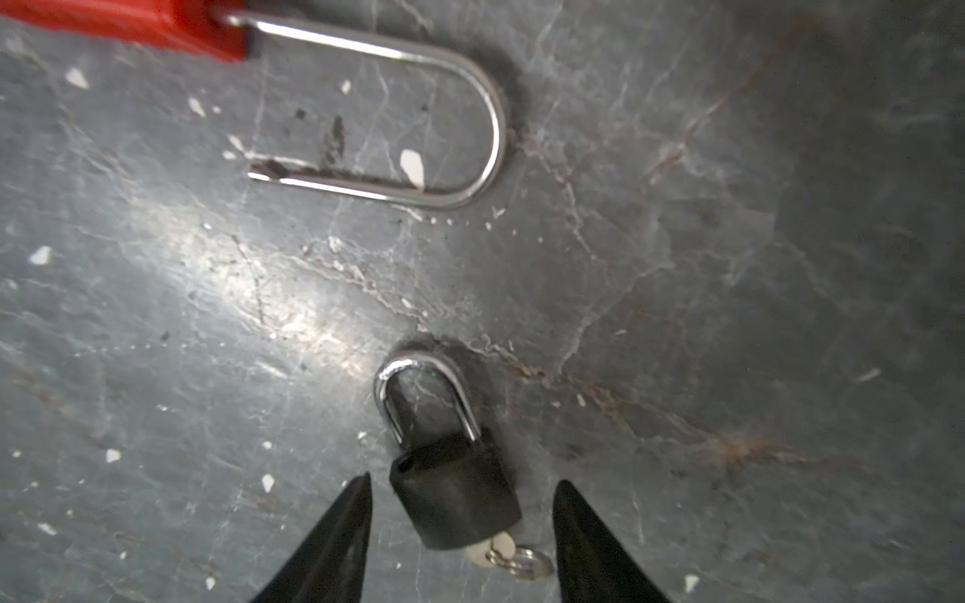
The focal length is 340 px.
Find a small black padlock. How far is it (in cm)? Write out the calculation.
Location: (447, 478)
Endpoints: (391, 357), (479, 541)
Apparent size = √((479 - 391)² + (541 - 357)²) = 204 px
Real size ≈ 5.6 cm
Distance from the camera = focal length · real size / apparent size = 340 · 5.6 / 204 = 9.3 cm
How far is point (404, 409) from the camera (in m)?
0.102
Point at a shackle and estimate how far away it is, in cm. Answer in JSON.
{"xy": [420, 361], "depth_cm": 9.6}
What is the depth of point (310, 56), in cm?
7.4
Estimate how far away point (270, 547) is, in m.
0.123
